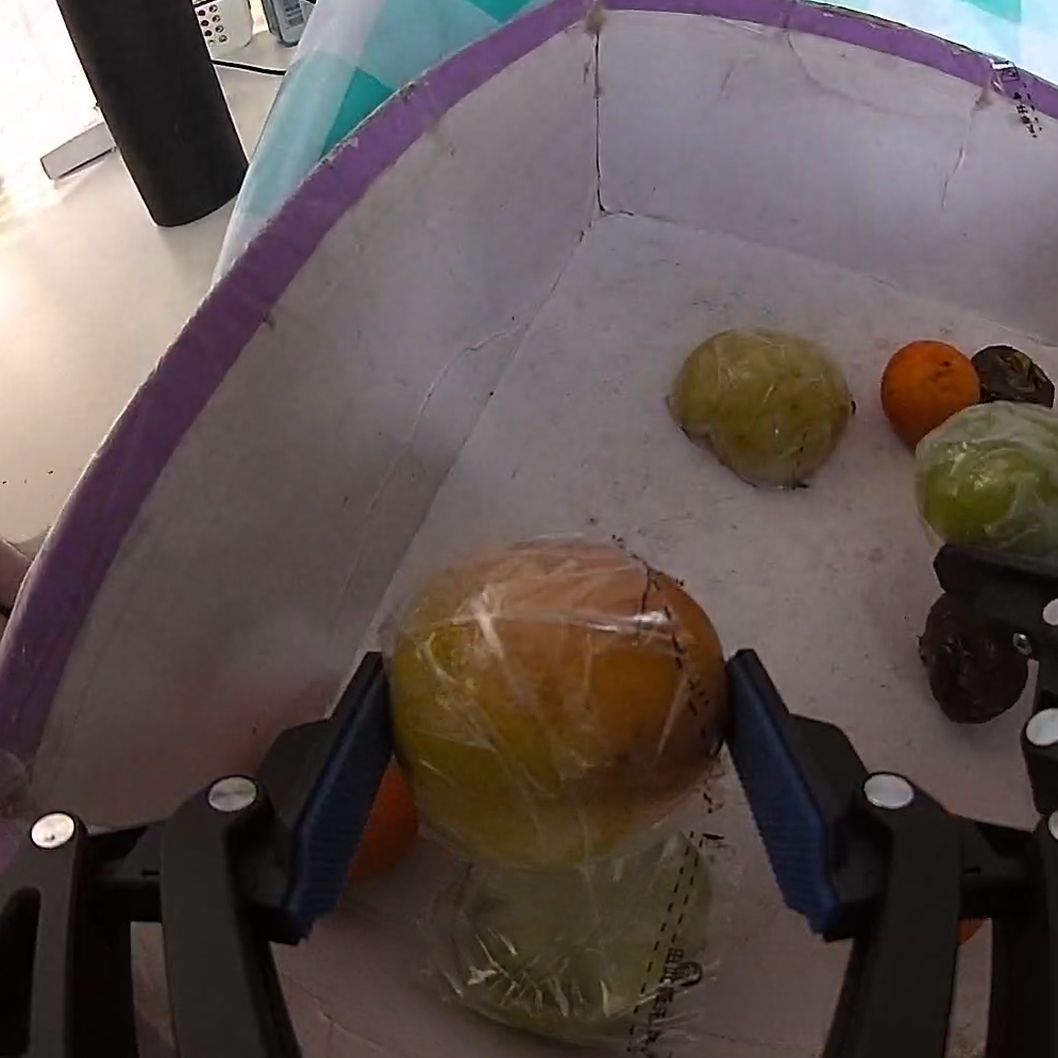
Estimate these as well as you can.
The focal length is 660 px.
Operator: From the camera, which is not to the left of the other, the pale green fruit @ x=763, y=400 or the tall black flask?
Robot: the pale green fruit
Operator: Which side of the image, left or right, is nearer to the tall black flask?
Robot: left
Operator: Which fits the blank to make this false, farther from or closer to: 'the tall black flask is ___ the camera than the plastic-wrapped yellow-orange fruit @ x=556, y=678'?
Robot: closer to
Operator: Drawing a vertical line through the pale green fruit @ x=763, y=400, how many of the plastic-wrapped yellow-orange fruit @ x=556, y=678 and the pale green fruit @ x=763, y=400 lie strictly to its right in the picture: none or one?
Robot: none
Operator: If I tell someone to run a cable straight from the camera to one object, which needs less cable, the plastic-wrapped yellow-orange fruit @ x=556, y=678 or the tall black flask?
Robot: the plastic-wrapped yellow-orange fruit
